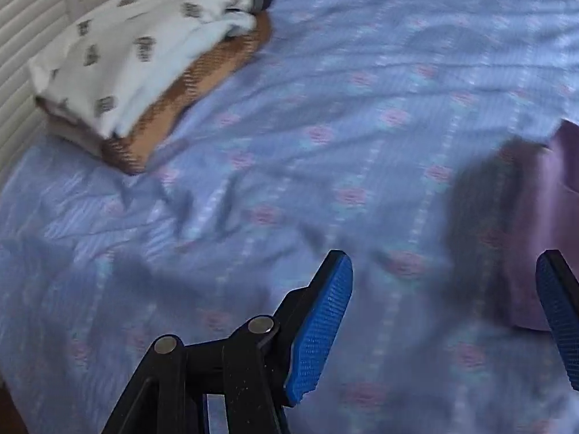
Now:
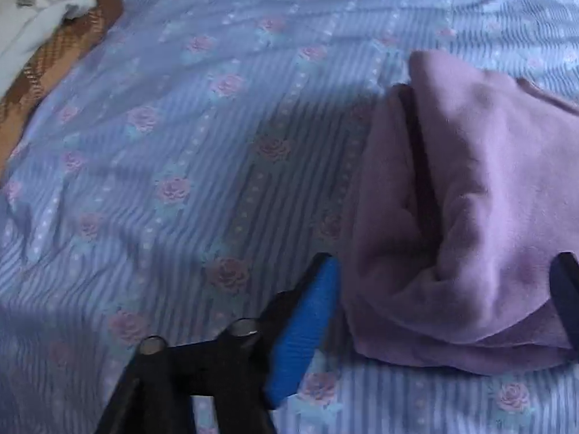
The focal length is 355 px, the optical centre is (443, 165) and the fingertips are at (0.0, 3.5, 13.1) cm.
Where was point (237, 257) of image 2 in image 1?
[415, 252]
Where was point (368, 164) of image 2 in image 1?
[525, 194]
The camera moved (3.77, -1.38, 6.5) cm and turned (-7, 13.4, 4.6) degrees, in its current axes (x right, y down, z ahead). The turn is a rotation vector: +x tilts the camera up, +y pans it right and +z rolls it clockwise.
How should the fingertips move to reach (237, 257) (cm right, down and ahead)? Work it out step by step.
Match in image 1: (415, 252)
Lens distortion: too large to triangulate
Depth by eye ≈ 15.6 cm
Right of the camera ≈ -10.6 cm
Down from the camera ≈ 4.7 cm
From the fingertips = (right, down, depth) − fingertips = (-10.6, 4.7, 15.6) − (0.0, 3.5, 13.1) = (-10.6, 1.2, 2.5) cm
Between the fingers? no
